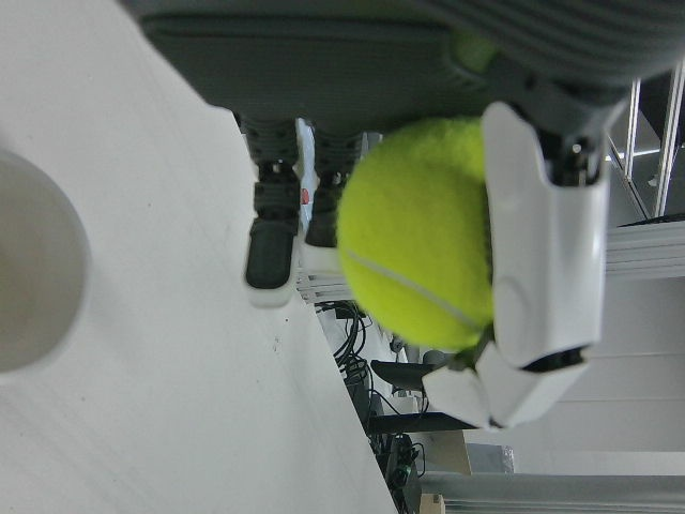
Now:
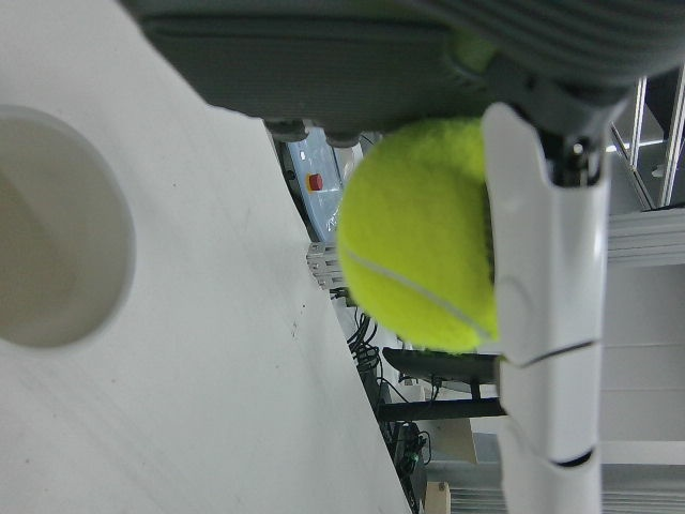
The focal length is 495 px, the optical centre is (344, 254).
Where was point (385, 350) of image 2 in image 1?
[375, 363]
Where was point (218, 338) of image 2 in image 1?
[195, 355]
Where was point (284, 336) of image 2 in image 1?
[265, 351]
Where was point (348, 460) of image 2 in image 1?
[334, 474]
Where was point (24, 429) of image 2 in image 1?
out of view
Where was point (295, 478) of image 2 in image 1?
[277, 492]
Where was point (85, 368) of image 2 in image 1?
[53, 387]
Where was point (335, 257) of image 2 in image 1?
[318, 272]
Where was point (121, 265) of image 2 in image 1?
[76, 290]
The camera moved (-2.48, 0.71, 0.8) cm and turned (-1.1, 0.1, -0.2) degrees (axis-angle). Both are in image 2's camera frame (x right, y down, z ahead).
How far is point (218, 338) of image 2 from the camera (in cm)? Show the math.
Match in image 1: (195, 355)
Lens distortion: small
Corrected for the turn = (195, 355) rotated by (1.1, -0.1, 0.2) degrees = (194, 345)
Shift in x = 194 - 218 = -24 px
Pixels from centre = 194 - 344 = -150 px
Depth = (focal length * move right - pixels from centre * move ahead) / shift = (495 * (-2.48) - (-150) * 0.8) / (-24) = (-1227.6 - (-120)) / (-24) = -1107.6 / (-24) = 46.1 cm
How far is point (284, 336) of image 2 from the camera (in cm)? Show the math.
Match in image 1: (265, 351)
Lens distortion: small
Corrected for the turn = (265, 351) rotated by (1.1, -0.1, 0.2) degrees = (264, 341)
Shift in x = 264 - 284 = -20 px
Pixels from centre = 264 - 344 = -80 px
Depth = (focal length * move right - pixels from centre * move ahead) / shift = (495 * (-2.48) - (-80) * 0.8) / (-20) = (-1227.6 - (-64)) / (-20) = -1163.6 / (-20) = 58.2 cm
